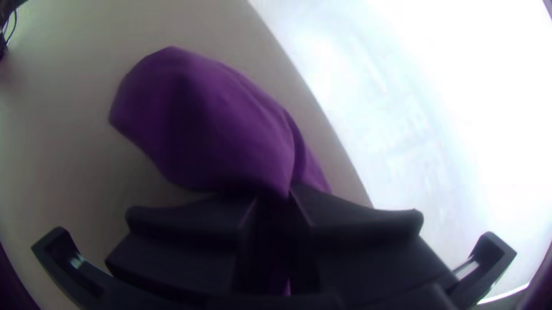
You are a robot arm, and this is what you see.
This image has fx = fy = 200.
How far is the point at (x=110, y=79) from me, looking through this camera (cm)?
Answer:
19.0 centimetres
How far off is the point at (x=385, y=65) from whoever took this picture (cm)?
Answer:
45.0 centimetres
In this picture, how far from the camera is the point at (x=403, y=17) (cm)?
Answer:
37.4 centimetres
Quick one: depth of the point at (x=324, y=94) (cm)?
Answer:
57.7 centimetres
What distance separates the point at (x=269, y=11) from the camera (cm)?
Answer:
56.9 centimetres
What depth does the camera see the point at (x=356, y=40) at (cm)?
Answer:
47.7 centimetres
